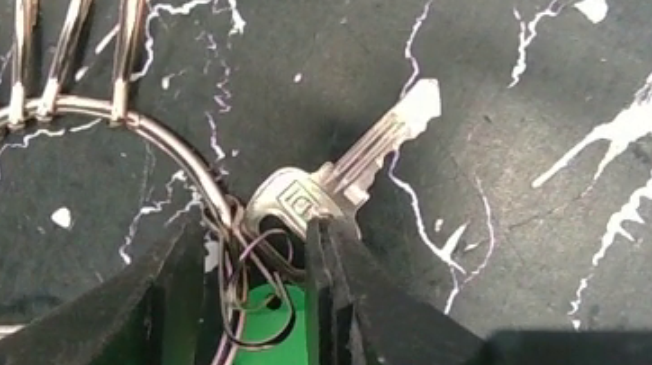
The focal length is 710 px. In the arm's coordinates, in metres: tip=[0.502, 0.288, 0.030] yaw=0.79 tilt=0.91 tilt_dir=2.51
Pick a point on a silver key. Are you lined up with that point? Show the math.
Silver key: at (296, 196)
Going straight down, the gripper lands at: (259, 227)
Error right in the image ≈ 0.009 m
Error up in the image ≈ 0.007 m
Image right, in the arm's axes = (cos(yaw), sin(yaw)) = (cos(0.79), sin(0.79)) = (0.704, 0.710)
Image up, in the arm's axes = (-sin(yaw), cos(yaw)) = (-0.710, 0.704)
Move = error right · image right + error up · image up = 0.009 · (0.704, 0.710) + 0.007 · (-0.710, 0.704) = (0.001, 0.011) m
Goal = tip + move = (0.502, 0.288) + (0.001, 0.011) = (0.503, 0.299) m
Length of the move = √(0.001² + 0.011²) = 0.011 m
Lined up (within 0.02 m)? 0.011 < 0.02, so yes
